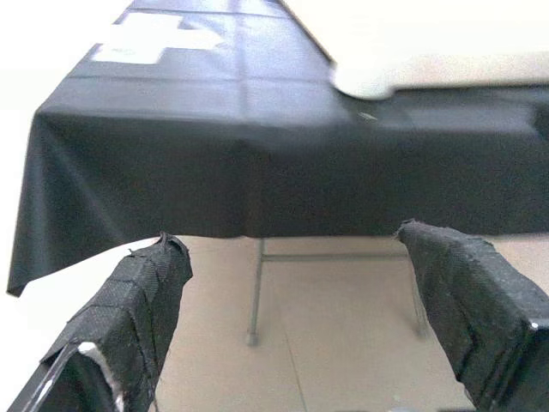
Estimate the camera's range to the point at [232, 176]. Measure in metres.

0.272 m

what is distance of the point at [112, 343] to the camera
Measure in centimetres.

6.2 cm

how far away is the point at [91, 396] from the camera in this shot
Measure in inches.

2.4 in

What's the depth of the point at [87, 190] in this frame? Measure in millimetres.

268 mm

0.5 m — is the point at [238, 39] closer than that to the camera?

yes

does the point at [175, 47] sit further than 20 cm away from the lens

yes

